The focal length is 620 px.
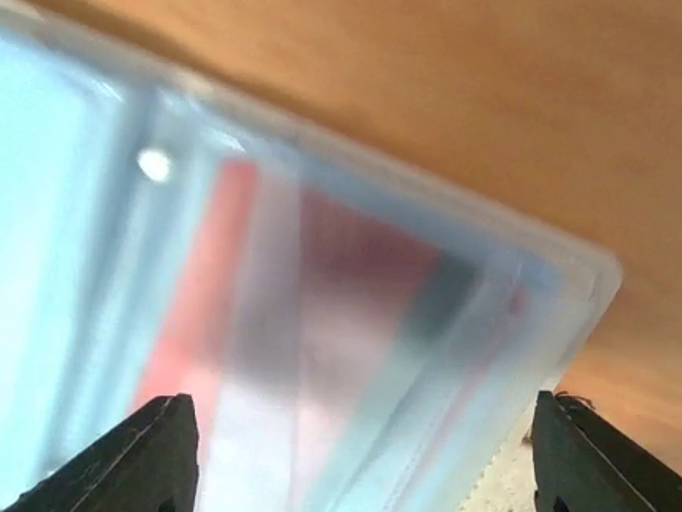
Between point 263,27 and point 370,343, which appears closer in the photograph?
point 263,27

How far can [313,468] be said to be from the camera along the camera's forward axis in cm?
12.7

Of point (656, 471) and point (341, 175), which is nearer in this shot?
point (656, 471)

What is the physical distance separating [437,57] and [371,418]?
6.8cm

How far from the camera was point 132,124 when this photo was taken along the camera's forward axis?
0.328ft

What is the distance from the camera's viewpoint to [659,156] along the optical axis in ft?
0.31

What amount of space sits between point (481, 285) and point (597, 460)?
4.1 cm

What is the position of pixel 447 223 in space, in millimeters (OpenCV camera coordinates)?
(18, -6, 104)

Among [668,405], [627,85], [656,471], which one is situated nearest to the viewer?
[656,471]

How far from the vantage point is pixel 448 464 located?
123 millimetres

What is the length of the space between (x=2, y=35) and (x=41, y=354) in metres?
0.06

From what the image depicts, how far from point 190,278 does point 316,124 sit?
0.120 feet

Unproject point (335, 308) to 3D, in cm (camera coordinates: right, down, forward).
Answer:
(-0.1, 0.9, 11.2)

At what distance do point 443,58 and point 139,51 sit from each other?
4.9 cm

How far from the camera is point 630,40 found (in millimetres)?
89

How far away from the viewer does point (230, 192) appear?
105 mm

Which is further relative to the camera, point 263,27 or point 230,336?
point 230,336

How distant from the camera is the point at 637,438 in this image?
0.12 metres

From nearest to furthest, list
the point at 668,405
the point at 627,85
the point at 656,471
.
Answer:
the point at 656,471
the point at 627,85
the point at 668,405

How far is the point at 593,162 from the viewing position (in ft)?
0.32

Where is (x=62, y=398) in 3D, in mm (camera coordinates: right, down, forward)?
(-54, 27, 123)

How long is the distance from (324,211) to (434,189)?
0.062 feet

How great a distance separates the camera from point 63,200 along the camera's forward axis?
0.11m
